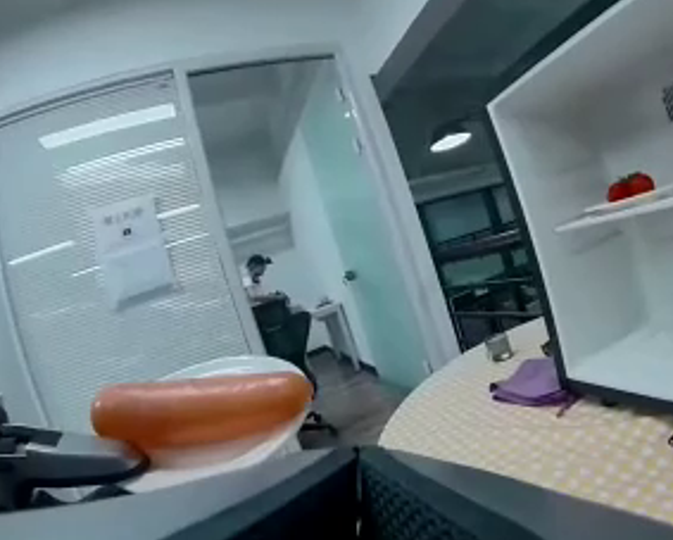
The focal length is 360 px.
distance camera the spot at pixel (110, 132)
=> 1.54 m.
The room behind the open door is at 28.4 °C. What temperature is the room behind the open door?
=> 28.4 °C
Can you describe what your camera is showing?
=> I see a long orange sausage-shaped object on something white beside a gripper, with a table and a white shelf unit to the right and a person sitting in a room beyond an open doorway.
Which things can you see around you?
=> I can see an orange sausage-shaped object, a table, a purple cloth, a small clear container, a white shelf with red tomato-like items, a door, an office chair and a person.
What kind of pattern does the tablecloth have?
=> It has a small yellow and white checked pattern.
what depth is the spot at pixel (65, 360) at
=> 1.40 m.
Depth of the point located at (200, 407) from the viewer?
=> 0.21 m.
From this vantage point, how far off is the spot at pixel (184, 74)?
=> 1.65 m.
